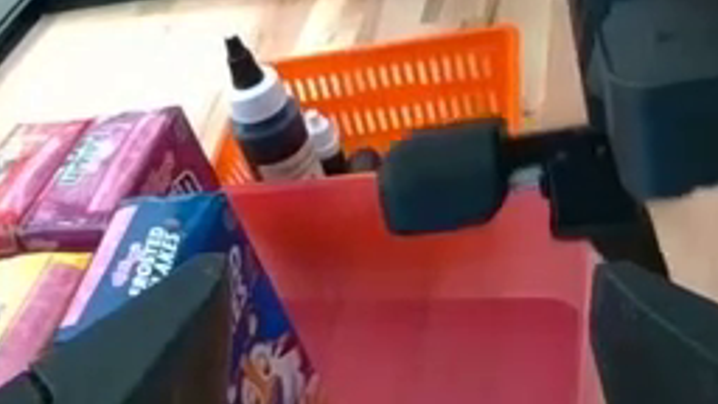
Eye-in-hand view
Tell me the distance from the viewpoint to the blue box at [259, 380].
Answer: 32.9 cm
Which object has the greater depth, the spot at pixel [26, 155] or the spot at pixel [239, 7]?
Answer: the spot at pixel [239, 7]
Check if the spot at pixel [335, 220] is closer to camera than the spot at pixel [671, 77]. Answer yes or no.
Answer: no
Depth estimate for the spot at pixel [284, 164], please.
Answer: 42.9 cm
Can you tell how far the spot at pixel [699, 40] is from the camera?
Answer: 21.3 cm
